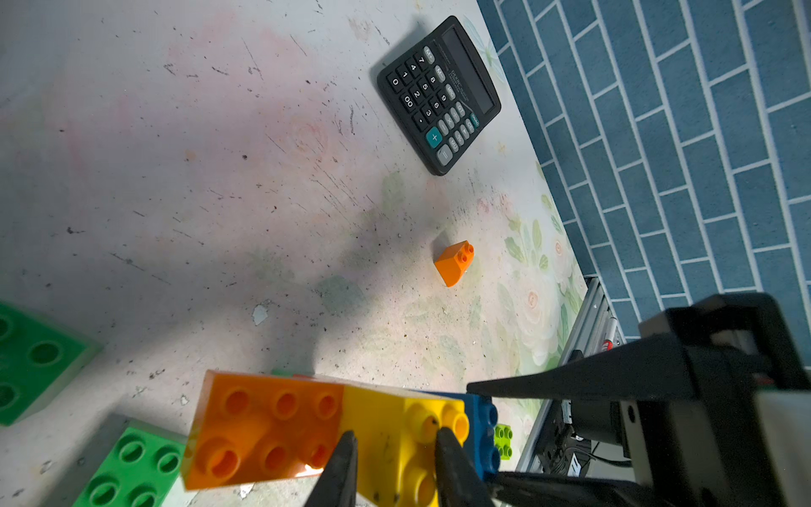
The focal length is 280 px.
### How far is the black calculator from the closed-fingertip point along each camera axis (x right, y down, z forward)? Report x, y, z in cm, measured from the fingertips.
(4.7, -24.4, 22.8)

